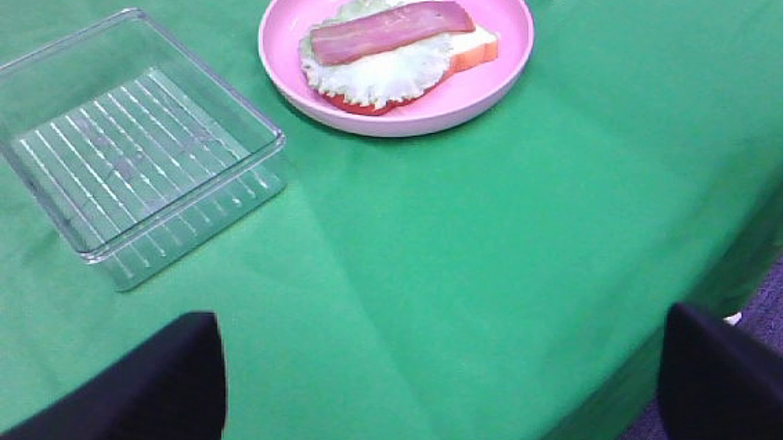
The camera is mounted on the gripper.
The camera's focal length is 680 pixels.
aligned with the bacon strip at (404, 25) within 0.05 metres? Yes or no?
Yes
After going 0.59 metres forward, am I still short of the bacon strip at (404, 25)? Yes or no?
No
